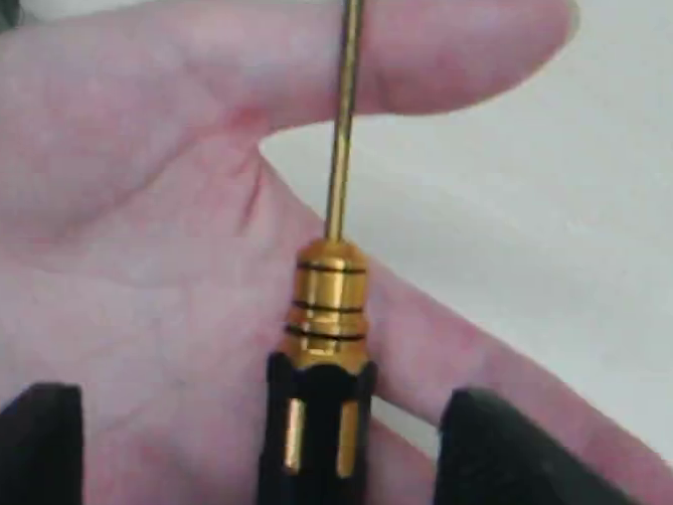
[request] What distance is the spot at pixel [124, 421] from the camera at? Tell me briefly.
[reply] 151 mm from the camera.
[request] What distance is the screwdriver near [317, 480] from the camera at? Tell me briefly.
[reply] 137 mm from the camera.
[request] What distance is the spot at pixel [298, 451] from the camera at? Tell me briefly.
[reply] 137 mm from the camera.
